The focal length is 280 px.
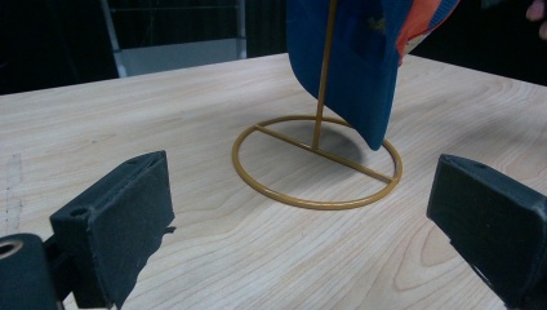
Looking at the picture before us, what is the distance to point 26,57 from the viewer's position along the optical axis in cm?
135.4

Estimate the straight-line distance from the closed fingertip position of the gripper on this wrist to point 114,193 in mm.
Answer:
67

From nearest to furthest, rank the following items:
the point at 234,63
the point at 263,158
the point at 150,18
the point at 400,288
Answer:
the point at 400,288 < the point at 263,158 < the point at 234,63 < the point at 150,18

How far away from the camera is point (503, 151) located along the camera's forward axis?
28.7cm

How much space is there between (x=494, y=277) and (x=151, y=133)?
0.300m

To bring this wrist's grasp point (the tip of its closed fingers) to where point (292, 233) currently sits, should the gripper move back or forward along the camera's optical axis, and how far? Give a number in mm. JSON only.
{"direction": "forward", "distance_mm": 74}

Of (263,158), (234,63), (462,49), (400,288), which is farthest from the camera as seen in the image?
(462,49)

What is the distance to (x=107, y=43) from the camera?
4.905 ft

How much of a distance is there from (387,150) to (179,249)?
0.699 ft

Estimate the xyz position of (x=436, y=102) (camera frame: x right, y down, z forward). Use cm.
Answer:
(23.7, -7.5, 40.0)

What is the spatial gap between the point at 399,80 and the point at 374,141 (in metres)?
0.306

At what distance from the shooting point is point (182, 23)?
1808mm

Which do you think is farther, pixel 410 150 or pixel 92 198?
pixel 410 150

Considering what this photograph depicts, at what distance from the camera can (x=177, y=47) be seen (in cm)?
165.4

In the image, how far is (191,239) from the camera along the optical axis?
179 mm

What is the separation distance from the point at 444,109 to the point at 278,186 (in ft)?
0.951

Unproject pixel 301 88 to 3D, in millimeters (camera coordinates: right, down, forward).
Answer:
(45, -102, 432)

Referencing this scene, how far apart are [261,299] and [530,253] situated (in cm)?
12.0

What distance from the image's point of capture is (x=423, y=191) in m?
0.227

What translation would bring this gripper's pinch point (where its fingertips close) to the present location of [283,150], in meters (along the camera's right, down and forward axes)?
(0.000, -0.011, 0.163)

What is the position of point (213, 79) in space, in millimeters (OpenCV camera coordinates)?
(-96, -123, 457)

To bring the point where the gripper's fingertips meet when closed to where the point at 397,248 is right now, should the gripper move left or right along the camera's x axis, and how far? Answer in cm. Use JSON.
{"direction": "right", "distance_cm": 7.0}

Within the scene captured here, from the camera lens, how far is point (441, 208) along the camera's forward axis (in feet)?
0.277

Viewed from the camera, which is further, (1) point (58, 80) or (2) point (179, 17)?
(2) point (179, 17)

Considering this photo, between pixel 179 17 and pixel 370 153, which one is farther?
pixel 179 17

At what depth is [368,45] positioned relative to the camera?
0.686ft

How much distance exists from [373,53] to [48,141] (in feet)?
1.034
